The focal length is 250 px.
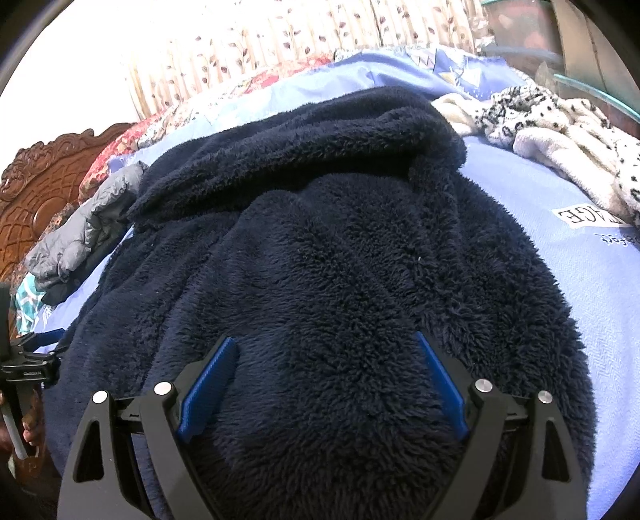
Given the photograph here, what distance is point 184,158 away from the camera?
285 mm

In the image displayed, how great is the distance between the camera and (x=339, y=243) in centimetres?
13.6

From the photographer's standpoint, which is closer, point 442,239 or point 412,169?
point 442,239

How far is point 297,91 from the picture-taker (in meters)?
0.469

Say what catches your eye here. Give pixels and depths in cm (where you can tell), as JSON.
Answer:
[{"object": "spotted white garment", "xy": [562, 128]}, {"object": "navy fleece garment", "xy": [340, 248], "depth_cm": 13.4}]

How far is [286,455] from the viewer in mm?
67

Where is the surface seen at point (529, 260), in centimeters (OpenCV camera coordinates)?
(10.6, -0.6, 9.2)

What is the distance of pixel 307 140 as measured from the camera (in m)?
0.190

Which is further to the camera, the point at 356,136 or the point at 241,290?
the point at 356,136

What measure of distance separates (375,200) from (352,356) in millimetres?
99

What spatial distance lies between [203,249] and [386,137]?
6.88 inches

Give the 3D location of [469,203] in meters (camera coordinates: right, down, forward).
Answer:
(0.099, -0.046, 0.138)

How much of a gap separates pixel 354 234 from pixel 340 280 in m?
0.033

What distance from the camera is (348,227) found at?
0.467ft

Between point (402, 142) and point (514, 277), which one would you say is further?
point (402, 142)

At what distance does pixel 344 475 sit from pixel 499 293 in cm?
10.1

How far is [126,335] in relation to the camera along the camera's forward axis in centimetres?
13.1

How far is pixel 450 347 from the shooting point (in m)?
0.090
